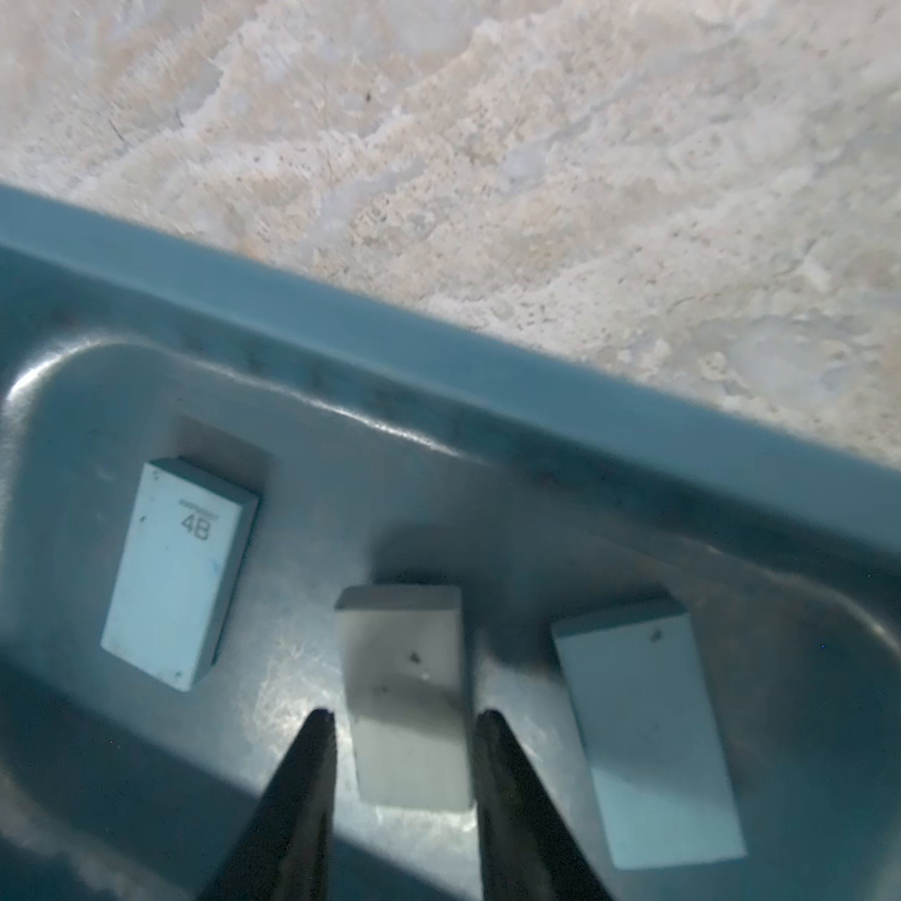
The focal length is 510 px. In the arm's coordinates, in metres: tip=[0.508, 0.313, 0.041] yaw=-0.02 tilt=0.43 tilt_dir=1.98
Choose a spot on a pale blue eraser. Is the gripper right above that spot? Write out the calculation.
Pale blue eraser: pixel (176, 574)
Where the gripper would land: (420, 714)
Offset right in the picture ≈ -0.053 m
Offset up in the picture ≈ 0.024 m
Picture right, in the arm's axes = (cos(yaw), sin(yaw)) = (cos(-0.02), sin(-0.02)) = (1.000, -0.020)
Picture up, in the arm's axes = (-sin(yaw), cos(yaw)) = (0.020, 1.000)
Move = offset right × picture right + offset up × picture up = -0.053 × (1.000, -0.020) + 0.024 × (0.020, 1.000) = (-0.053, 0.025) m
Target = tip + move = (0.508, 0.313) + (-0.053, 0.025) = (0.455, 0.338) m
Length of the move = √((-0.053)² + 0.025²) = 0.059 m
Lined up (within 0.02 m)? 0.059 ≥ 0.02, so no
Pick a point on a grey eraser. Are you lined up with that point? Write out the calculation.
Grey eraser: pixel (402, 664)
Where the gripper would land: (420, 714)
Offset right in the picture ≈ -0.004 m
Offset up in the picture ≈ 0.010 m
Picture right, in the arm's axes = (cos(yaw), sin(yaw)) = (cos(-0.02), sin(-0.02)) = (1.000, -0.020)
Picture up, in the arm's axes = (-sin(yaw), cos(yaw)) = (0.020, 1.000)
Move = offset right × picture right + offset up × picture up = -0.004 × (1.000, -0.020) + 0.010 × (0.020, 1.000) = (-0.004, 0.010) m
Target = tip + move = (0.508, 0.313) + (-0.004, 0.010) = (0.504, 0.323) m
Length of the move = √((-0.004)² + 0.010²) = 0.011 m
Lined up (within 0.02 m)? 0.011 < 0.02, so yes
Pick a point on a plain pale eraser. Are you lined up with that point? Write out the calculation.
Plain pale eraser: pixel (650, 732)
Where the gripper would land: (420, 714)
Offset right in the picture ≈ 0.044 m
Offset up in the picture ≈ 0.002 m
Picture right, in the arm's axes = (cos(yaw), sin(yaw)) = (cos(-0.02), sin(-0.02)) = (1.000, -0.020)
Picture up, in the arm's axes = (-sin(yaw), cos(yaw)) = (0.020, 1.000)
Move = offset right × picture right + offset up × picture up = 0.044 × (1.000, -0.020) + 0.002 × (0.020, 1.000) = (0.044, 0.001) m
Target = tip + move = (0.508, 0.313) + (0.044, 0.001) = (0.552, 0.314) m
Length of the move = √(0.044² + 0.001²) = 0.044 m
Lined up (within 0.02 m)? 0.044 ≥ 0.02, so no
